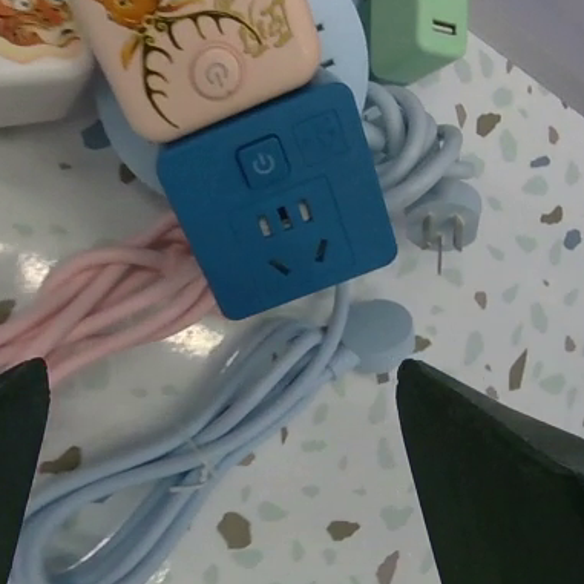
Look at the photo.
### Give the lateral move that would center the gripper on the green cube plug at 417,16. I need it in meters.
0.078 m to the right

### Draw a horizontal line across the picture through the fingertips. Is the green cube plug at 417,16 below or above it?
above

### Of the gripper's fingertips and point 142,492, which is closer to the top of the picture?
the gripper's fingertips

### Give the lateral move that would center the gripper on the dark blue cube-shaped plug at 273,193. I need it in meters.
0.015 m to the right

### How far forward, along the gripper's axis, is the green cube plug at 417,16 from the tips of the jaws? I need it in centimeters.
16.1 cm

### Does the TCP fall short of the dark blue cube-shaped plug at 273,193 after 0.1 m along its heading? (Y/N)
N

